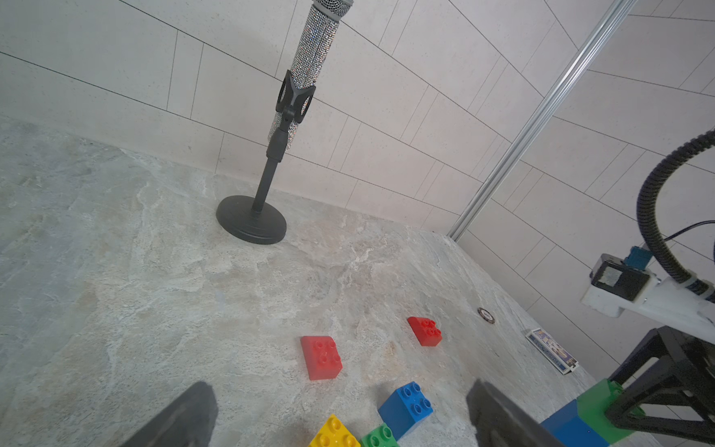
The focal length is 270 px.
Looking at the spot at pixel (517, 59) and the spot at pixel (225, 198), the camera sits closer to the spot at pixel (225, 198).
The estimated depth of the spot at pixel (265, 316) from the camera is 11.7 inches.
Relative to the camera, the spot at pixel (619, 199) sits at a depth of 26.0 inches.
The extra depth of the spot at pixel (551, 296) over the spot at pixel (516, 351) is 8.4 inches.
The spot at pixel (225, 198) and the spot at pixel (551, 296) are 31.7 inches apart.
